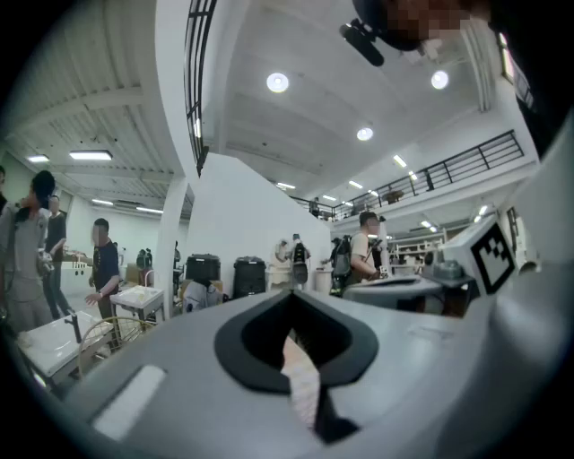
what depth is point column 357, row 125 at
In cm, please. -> 422.4cm
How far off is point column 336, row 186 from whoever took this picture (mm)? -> 8540mm
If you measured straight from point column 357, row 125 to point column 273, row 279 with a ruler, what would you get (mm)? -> 6041mm
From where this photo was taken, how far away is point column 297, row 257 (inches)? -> 111.1in
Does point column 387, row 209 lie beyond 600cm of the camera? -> no
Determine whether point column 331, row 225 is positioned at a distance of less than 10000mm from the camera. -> yes
